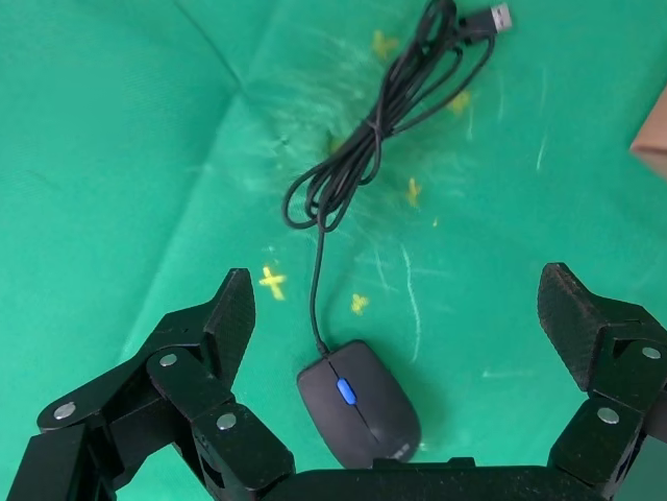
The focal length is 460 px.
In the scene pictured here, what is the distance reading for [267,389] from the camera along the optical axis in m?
0.290

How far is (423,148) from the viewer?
0.263 m

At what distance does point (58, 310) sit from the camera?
0.247 meters

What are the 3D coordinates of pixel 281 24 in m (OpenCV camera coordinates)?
(-0.025, -0.112, 0.228)

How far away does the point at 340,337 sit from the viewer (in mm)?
290

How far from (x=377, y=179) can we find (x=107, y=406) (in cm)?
19.8

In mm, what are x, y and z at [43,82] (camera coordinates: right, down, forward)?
(-131, -76, 215)

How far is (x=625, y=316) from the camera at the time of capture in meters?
0.109

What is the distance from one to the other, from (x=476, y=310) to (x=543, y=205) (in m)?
0.084

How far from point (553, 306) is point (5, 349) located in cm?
26.5

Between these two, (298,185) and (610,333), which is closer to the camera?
(610,333)

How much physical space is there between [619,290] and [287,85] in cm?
28.7

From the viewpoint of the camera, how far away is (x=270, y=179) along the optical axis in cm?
25.0

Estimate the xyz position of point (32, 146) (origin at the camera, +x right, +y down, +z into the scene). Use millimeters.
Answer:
(-140, -48, 222)

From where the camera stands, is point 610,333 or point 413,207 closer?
point 610,333

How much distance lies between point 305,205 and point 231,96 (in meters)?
0.065

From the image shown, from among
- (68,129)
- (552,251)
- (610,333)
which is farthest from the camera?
(552,251)

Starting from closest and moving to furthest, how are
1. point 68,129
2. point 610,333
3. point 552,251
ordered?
point 610,333
point 68,129
point 552,251

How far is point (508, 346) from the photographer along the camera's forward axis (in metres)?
0.324

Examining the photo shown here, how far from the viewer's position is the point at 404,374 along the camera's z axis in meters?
0.310

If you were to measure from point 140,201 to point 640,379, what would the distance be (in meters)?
0.228

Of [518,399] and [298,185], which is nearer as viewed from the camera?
[298,185]

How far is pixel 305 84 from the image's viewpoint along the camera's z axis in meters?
0.238
